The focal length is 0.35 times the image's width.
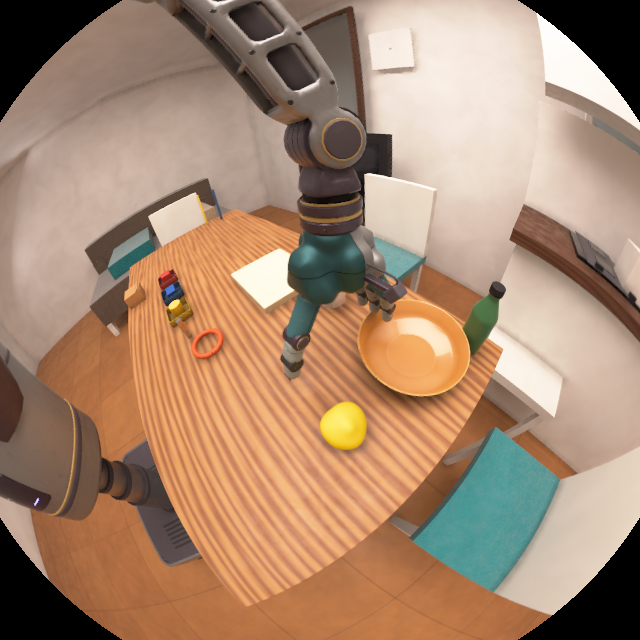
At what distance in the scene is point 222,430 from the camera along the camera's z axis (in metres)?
0.420

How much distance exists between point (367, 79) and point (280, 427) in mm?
2373

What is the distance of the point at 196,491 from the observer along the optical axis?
0.322 metres

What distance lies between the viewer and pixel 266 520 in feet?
0.952

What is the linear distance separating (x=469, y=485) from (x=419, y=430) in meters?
0.383

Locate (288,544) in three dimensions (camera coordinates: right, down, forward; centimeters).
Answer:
(-5.6, 39.6, 25.6)

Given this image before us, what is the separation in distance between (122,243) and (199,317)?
8.470 feet

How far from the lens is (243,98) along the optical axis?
2.105 m

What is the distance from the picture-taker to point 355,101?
1.232m

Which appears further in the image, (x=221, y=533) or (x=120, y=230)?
(x=120, y=230)

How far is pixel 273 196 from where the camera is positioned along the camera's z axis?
332.0 centimetres

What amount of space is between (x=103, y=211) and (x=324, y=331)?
3.498 m

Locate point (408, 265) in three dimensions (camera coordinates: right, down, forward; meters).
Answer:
(0.493, -0.304, 1.173)

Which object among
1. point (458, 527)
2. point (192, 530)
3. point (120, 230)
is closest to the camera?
point (192, 530)

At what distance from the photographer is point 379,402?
437mm

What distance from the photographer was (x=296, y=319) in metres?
0.338

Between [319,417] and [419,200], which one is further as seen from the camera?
[419,200]

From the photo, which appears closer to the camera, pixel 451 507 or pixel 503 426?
pixel 451 507

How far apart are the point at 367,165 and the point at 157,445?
1.854 m

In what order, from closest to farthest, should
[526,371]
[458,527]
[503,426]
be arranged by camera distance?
[458,527]
[526,371]
[503,426]

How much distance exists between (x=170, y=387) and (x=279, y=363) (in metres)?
0.316

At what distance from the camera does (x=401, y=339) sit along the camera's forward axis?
1.737ft

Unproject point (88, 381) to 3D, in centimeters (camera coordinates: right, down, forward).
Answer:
(-233.4, 62.0, 136.4)
